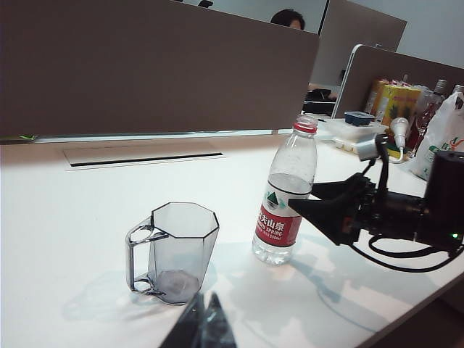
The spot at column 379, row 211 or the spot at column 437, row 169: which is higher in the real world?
The spot at column 437, row 169.
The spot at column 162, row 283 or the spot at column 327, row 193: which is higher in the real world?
The spot at column 327, row 193.
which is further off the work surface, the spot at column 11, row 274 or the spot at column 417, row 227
The spot at column 417, row 227.
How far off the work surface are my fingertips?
Around 24.5cm.
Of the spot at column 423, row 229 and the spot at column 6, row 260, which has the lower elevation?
The spot at column 6, row 260.
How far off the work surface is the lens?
Around 31.8cm.
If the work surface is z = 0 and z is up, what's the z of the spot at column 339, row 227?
Around 11.4cm.
